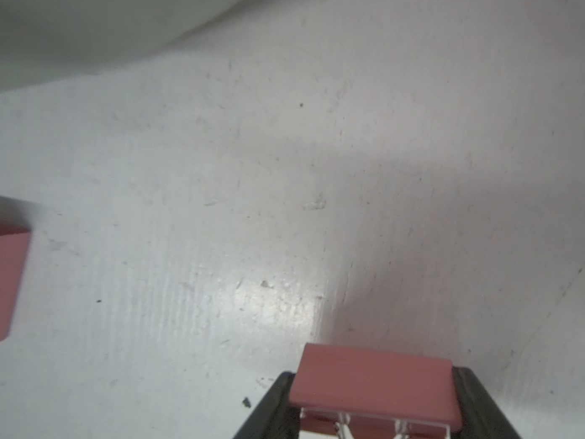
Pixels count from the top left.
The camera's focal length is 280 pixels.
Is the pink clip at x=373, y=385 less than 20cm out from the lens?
yes

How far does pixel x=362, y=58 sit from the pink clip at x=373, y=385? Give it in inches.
About 3.8in.

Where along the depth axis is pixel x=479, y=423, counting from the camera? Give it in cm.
I'd say 6.1cm.

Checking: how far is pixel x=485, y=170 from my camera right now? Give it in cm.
It's roughly 8.7cm from the lens.

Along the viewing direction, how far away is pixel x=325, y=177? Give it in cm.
Roughly 10.2cm.

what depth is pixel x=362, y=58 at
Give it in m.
It's 0.092m away.

